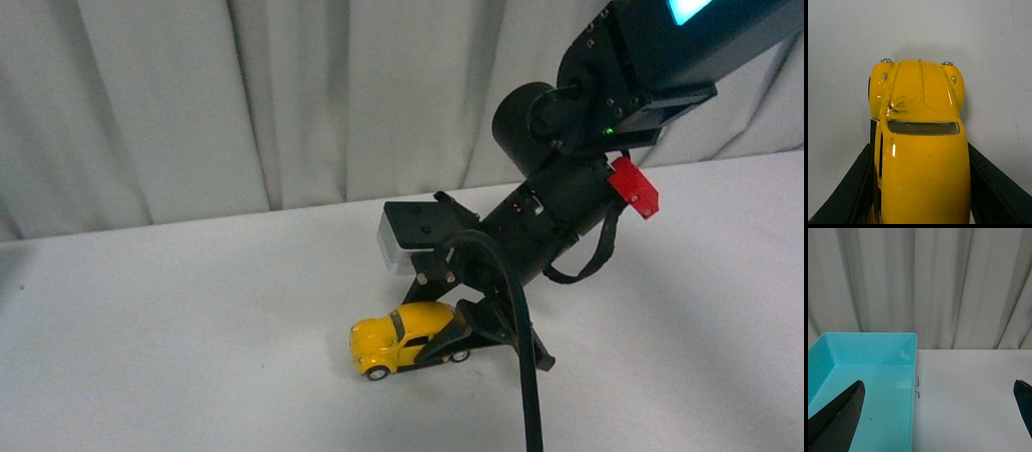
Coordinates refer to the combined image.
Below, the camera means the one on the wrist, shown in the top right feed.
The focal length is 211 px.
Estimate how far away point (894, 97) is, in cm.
9.1
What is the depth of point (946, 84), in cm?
9.5
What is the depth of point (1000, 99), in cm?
13.6
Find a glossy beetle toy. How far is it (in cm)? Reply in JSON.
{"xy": [921, 129], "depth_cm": 8.3}
